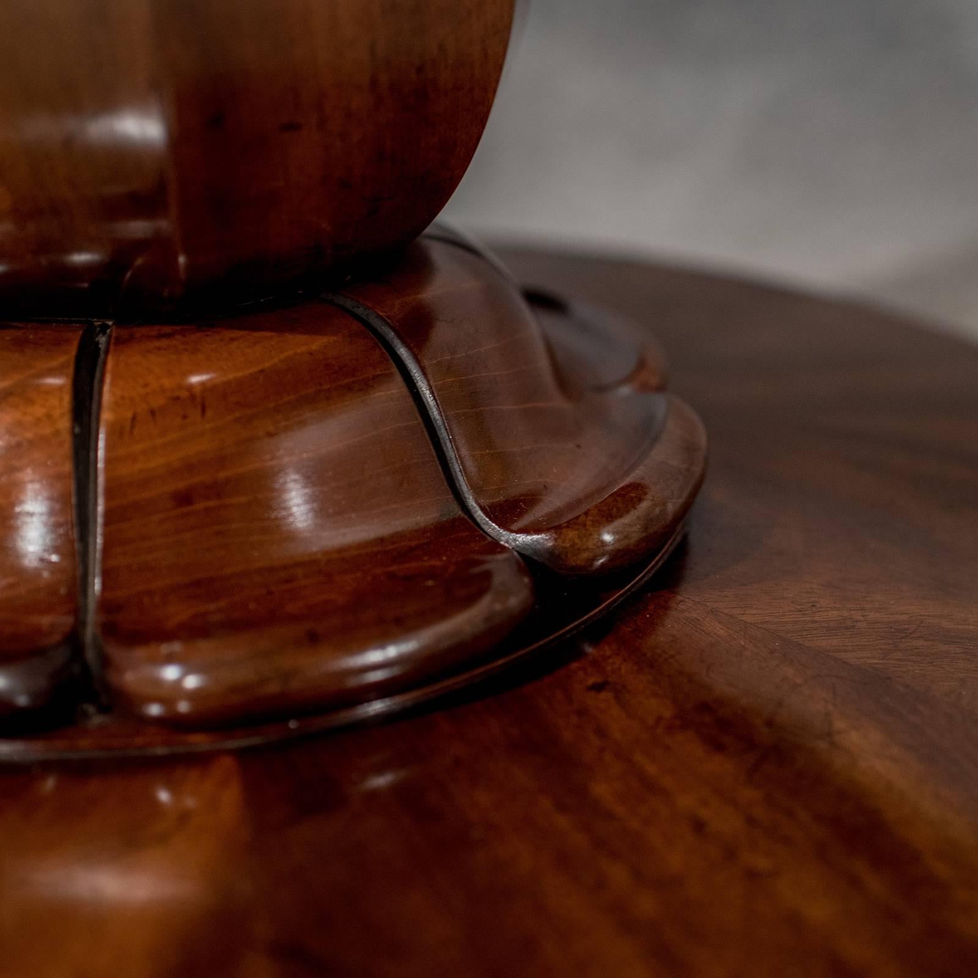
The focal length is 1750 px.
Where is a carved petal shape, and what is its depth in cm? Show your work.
Location: (280, 523)
Opposite edges: (118, 330), (409, 682)
Size in pixels = sqrt((409 - 118)^2 + (682 - 330)^2) = 457 px
Physical size: about 11.0 cm
Depth = focal length * physical size / size in pixels = 1750 * 11.0 / 457 = 42.1 cm
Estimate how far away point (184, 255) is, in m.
0.41
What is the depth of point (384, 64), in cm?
41.0
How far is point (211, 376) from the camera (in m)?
0.42
